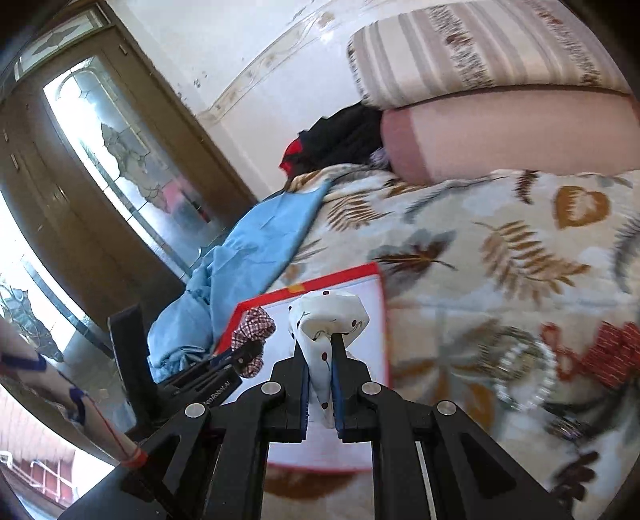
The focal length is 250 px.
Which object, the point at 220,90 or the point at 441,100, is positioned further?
the point at 220,90

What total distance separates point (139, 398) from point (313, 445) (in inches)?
6.91

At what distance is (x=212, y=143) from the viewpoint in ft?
3.46

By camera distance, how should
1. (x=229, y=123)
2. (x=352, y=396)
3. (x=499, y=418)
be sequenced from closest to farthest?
1. (x=352, y=396)
2. (x=499, y=418)
3. (x=229, y=123)

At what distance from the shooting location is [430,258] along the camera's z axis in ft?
1.06

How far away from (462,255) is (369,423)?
11.84 inches

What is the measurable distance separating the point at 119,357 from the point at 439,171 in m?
0.62

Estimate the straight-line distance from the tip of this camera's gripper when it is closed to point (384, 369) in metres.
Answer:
0.15

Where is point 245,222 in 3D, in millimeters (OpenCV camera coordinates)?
(-229, -174, 759)

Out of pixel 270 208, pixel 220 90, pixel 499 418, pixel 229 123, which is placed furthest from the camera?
pixel 229 123

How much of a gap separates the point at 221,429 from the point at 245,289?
451 millimetres

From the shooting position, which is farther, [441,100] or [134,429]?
[441,100]

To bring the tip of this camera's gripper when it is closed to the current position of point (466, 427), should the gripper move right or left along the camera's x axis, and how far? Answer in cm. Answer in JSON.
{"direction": "right", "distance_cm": 4.5}

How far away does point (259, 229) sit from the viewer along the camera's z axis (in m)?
0.69

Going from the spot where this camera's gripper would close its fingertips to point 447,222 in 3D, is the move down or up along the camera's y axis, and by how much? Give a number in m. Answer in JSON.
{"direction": "up", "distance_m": 0.125}

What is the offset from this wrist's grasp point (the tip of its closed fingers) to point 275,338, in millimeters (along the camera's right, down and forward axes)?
(-61, 57, 227)

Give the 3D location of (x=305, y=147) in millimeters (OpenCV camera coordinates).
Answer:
(-39, -457, 785)

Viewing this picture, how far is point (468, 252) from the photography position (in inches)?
11.45

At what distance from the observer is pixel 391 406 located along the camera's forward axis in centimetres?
6.8

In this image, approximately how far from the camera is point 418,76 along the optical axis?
32.8 cm

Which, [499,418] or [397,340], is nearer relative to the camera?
[499,418]

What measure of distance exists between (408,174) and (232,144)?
1006 millimetres

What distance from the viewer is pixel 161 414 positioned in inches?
5.14

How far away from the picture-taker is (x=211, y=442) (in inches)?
2.40

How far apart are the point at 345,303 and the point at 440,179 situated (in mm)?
503

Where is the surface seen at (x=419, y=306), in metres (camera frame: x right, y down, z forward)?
(0.126, 0.037, 0.278)

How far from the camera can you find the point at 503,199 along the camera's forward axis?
31.5 cm
